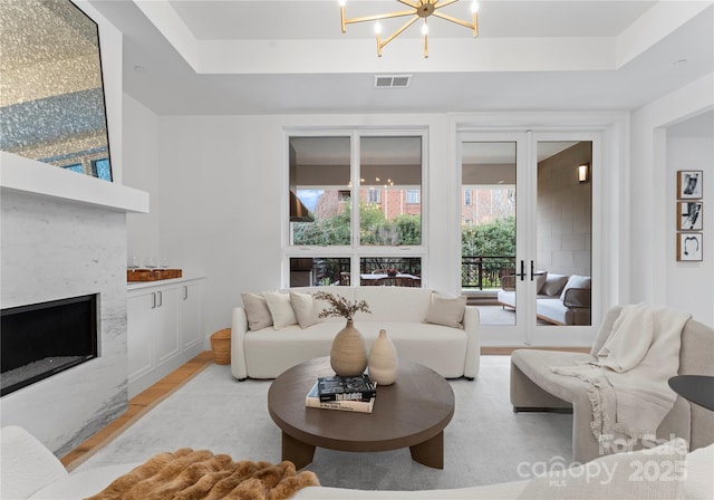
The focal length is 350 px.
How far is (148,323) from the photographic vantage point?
10.1ft

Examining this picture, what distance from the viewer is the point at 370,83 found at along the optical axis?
334 centimetres

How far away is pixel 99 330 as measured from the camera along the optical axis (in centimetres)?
237

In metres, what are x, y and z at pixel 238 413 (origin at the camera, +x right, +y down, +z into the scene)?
(-0.85, 1.16, 2.49)

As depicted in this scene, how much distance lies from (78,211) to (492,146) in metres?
4.14

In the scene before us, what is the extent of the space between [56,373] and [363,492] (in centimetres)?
217

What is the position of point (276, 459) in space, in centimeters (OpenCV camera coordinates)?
(-45, 117, 195)

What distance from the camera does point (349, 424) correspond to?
166cm

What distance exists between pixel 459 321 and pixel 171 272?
2927 millimetres

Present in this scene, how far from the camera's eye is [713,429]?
5.99 ft

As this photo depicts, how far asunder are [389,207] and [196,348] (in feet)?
9.15

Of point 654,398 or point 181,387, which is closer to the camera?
point 654,398

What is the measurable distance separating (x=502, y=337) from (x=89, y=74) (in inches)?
181

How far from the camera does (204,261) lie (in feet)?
13.8

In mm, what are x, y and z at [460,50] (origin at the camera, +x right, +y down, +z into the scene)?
(920, -1776, 3125)

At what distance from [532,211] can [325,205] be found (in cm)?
254

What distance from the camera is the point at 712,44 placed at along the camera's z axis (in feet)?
8.78

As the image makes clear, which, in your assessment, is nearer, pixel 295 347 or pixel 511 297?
pixel 295 347

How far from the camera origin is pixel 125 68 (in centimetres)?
306

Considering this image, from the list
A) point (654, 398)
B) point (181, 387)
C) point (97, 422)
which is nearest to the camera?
point (654, 398)

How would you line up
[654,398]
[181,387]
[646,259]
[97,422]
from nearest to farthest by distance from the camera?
[654,398], [97,422], [181,387], [646,259]

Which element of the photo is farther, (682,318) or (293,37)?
(293,37)

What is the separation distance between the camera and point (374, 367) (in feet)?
6.87
